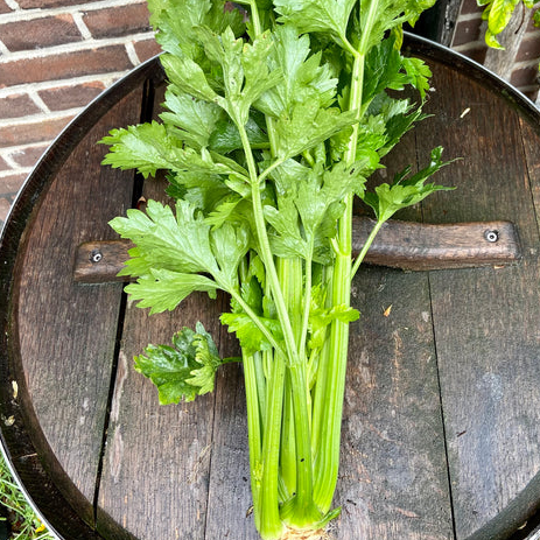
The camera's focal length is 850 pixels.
the wooden handle longest dimension - 413 millimetres
the green celery leaves at 181,365 depth value - 720 millimetres
the green celery leaves at 181,365 real width - 60 millimetres
